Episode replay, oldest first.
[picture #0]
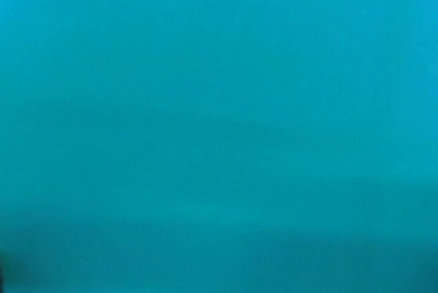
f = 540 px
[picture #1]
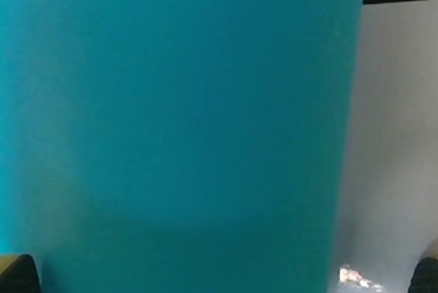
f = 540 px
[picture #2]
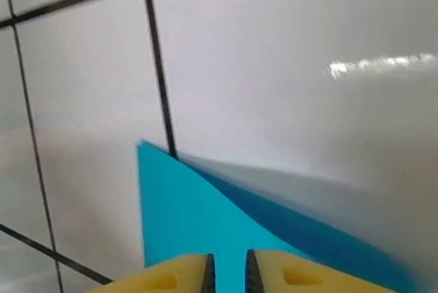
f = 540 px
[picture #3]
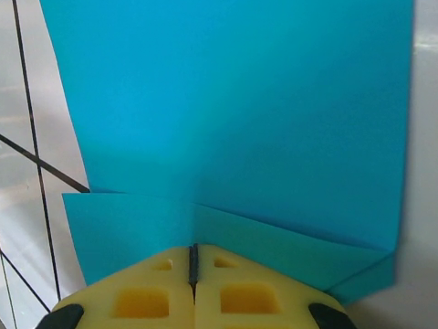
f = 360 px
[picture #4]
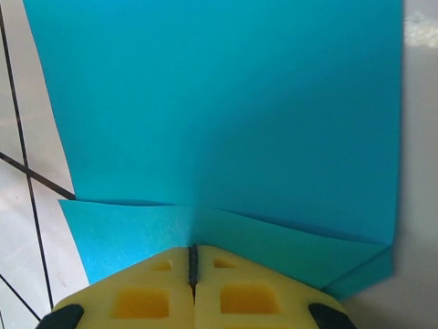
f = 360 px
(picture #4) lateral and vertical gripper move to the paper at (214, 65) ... Right: 0.4 cm, then up: 5.2 cm
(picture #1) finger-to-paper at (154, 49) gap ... 4.2 cm
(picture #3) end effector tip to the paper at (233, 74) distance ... 5.1 cm
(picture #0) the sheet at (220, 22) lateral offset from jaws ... Left: 0.2 cm
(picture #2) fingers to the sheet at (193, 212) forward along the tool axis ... 4.5 cm
